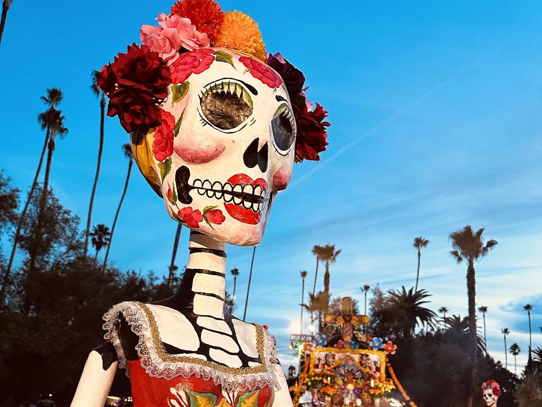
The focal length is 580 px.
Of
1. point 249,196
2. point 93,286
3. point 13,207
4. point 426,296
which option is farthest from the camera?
point 426,296

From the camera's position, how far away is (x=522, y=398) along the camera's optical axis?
93.0 feet

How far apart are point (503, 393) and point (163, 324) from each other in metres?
39.3

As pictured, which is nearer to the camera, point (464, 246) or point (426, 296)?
point (464, 246)

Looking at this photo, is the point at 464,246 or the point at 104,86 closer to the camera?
the point at 104,86

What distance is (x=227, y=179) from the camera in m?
3.07

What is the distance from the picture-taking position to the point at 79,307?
1997cm

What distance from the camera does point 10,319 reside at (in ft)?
55.7

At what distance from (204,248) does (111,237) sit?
26326 millimetres

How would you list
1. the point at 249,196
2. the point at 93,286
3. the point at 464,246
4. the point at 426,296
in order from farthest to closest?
the point at 426,296 → the point at 464,246 → the point at 93,286 → the point at 249,196

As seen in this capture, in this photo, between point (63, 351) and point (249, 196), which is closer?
point (249, 196)

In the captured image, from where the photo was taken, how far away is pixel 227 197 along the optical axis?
10.0 ft

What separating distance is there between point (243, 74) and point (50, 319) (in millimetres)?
17100

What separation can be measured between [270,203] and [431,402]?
106 ft

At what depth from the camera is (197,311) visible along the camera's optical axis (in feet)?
10.5

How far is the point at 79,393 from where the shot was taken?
2.91 meters

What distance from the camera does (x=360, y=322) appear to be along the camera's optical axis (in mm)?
16672

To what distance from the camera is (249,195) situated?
309 centimetres

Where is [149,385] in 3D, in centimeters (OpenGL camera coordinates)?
(-60, -90, -287)

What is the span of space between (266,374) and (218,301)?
1.59ft

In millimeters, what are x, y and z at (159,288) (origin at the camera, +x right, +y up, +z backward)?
(-4824, -3697, -25172)

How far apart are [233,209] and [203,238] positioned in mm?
350

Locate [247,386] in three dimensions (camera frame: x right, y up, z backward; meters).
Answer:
(-0.12, -0.96, -3.05)
